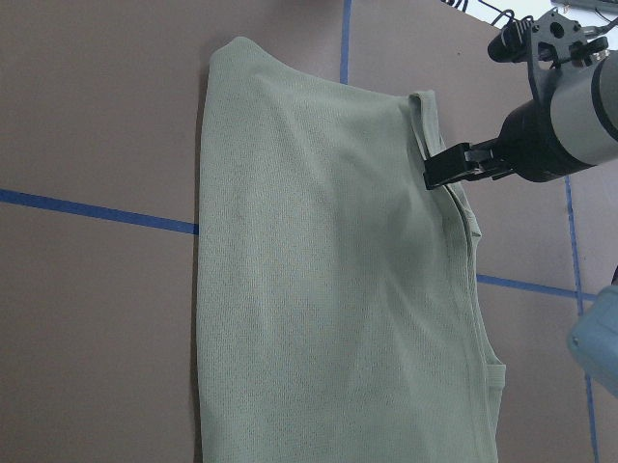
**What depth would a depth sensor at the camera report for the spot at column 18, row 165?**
0.360 metres

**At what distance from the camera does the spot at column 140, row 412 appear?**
0.358 metres

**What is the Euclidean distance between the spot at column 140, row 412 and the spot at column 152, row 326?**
0.068 metres

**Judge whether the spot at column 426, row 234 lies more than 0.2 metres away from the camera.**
Yes

